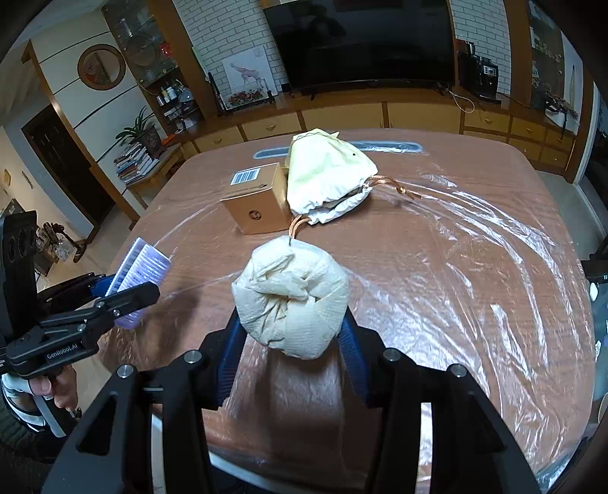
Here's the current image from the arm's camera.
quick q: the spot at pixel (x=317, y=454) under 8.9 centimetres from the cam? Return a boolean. false
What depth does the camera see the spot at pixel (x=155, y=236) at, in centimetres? approximately 32.2 centimetres
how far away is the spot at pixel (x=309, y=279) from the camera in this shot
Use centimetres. approximately 9.9 centimetres
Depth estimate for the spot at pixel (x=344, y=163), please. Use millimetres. approximately 226 millimetres
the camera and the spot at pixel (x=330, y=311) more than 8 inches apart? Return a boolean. false
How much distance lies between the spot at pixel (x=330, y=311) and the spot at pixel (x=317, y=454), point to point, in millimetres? approximately 117 millimetres
